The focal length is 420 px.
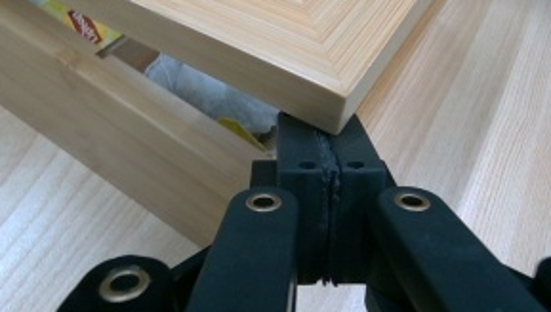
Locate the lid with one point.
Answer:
[262, 25]

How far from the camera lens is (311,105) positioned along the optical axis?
9.5cm

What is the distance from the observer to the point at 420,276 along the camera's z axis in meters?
0.059

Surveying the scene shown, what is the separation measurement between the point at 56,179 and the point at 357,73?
14.7cm

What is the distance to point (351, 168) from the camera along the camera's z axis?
0.085m

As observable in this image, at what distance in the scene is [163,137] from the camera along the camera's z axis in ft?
0.400

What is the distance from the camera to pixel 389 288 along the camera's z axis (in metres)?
0.079

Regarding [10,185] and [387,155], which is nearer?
[10,185]

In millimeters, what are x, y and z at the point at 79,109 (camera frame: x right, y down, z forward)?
(-67, -16, 143)

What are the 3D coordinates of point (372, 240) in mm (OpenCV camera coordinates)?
(20, 17, 83)

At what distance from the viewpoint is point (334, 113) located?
0.093 m

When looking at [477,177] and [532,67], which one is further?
[532,67]

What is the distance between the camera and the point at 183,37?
0.313 ft

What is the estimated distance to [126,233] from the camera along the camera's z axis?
0.175 metres

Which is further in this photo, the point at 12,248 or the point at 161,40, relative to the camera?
the point at 12,248

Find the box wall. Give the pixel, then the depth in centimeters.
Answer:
[69,99], 14.2 centimeters

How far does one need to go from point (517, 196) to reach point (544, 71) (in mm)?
116

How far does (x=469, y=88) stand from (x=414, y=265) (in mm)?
231

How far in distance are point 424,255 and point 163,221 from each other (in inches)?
5.45
